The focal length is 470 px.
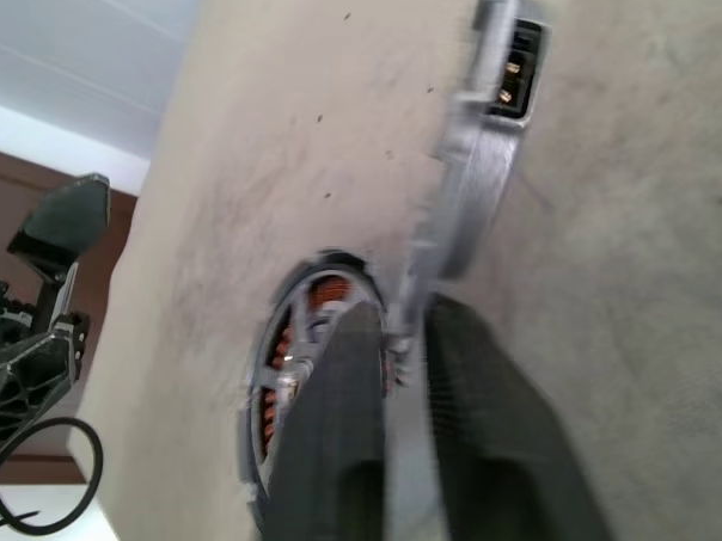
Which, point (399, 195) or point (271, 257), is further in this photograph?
point (271, 257)

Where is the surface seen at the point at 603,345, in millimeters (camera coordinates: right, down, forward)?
(52, 16, 101)

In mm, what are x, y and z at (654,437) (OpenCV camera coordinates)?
(55, 32, 89)

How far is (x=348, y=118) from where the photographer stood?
219 mm

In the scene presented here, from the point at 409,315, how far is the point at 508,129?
3.8 centimetres

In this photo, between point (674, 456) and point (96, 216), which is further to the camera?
point (96, 216)

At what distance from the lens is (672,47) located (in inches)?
4.13

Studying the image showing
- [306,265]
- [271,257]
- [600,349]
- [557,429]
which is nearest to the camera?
[557,429]

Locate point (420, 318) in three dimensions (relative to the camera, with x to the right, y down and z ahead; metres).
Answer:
(0.011, 0.009, 0.086)

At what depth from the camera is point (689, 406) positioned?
87 mm

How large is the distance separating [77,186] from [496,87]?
0.199m

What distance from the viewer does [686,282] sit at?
0.300ft

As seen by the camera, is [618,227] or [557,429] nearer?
[557,429]

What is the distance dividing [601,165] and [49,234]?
227mm

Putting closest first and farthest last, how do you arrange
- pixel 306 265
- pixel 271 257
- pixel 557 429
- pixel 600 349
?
1. pixel 557 429
2. pixel 600 349
3. pixel 306 265
4. pixel 271 257

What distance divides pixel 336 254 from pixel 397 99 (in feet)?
0.253

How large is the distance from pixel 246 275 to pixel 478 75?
21.2 cm

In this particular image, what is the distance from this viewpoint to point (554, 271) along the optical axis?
4.51 inches

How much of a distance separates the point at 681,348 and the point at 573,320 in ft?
0.074

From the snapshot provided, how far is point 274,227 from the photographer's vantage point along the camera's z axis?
0.258m

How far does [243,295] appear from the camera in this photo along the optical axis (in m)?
0.272

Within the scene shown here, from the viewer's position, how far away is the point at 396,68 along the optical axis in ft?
0.648

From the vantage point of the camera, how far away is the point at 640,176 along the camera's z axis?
104 mm
